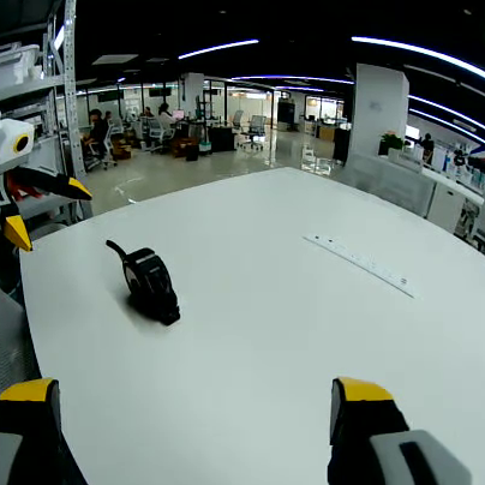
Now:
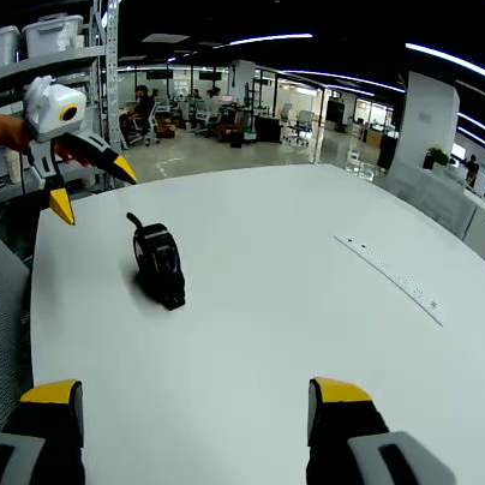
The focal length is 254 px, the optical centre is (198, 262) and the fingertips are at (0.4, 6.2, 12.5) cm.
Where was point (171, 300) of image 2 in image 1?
[167, 316]
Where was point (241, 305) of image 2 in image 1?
[231, 312]
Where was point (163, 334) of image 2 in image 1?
[164, 350]
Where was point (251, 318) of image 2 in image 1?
[242, 323]
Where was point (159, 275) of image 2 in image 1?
[154, 296]
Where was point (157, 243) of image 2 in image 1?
[149, 266]
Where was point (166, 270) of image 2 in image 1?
[160, 290]
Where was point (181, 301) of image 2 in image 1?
[177, 316]
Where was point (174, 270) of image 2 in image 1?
[167, 290]
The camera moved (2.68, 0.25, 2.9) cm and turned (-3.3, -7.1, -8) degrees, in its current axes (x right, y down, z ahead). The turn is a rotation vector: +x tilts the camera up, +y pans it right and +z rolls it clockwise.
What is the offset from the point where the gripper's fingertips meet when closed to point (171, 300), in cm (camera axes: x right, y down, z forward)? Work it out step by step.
Match in image 1: (167, 316)
Lens distortion: small
Corrected for the turn = (167, 316) rotated by (3.3, 7.1, 8) degrees = (193, 298)
Parallax in x = 193 - 171 = 22 px
Pixels from centre = 193 - 198 = -5 px
Depth = (focal length · move right - pixels from centre · move ahead) / parallax = (254 · 2.68 - (-5) · 2.9) / 22 = (680.72 - (-14.5)) / 22 = 695.22 / 22 = 31.6 cm
Right of the camera = (x - centre x) · depth / focal length = (171 - 198) · 31.6 / 254 = -3.4 cm
Down from the camera = (y - centre y) · depth / focal length = (300 - 262) · 31.6 / 254 = 4.7 cm
From the fingertips = (right, down, depth) - fingertips = (-3.4, 4.7, 31.6) - (0.4, 6.2, 12.5) = (-3.8, -1.5, 19.1) cm
If I closed now, would that point be between the fingertips? no
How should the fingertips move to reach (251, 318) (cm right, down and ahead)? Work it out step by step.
Match in image 1: (242, 323)
Lens distortion: small
Corrected for the turn = (242, 323) rotated by (3.3, 7.1, 8) degrees = (266, 317)
Parallax in x = 266 - 251 = 15 px
Pixels from centre = 266 - 198 = 68 px
Depth = (focal length · move right - pixels from centre · move ahead) / parallax = (254 · 2.68 - 68 · 2.9) / 15 = (680.72 - 197.2) / 15 = 483.52 / 15 = 32.2 cm
Right of the camera ≈ 7.0 cm
Down from the camera ≈ 7.4 cm
From the fingertips = (right, down, depth) - fingertips = (7.0, 7.4, 32.2) - (0.4, 6.2, 12.5) = (6.6, 1.2, 19.7) cm
If I closed now, would that point be between the fingertips? no
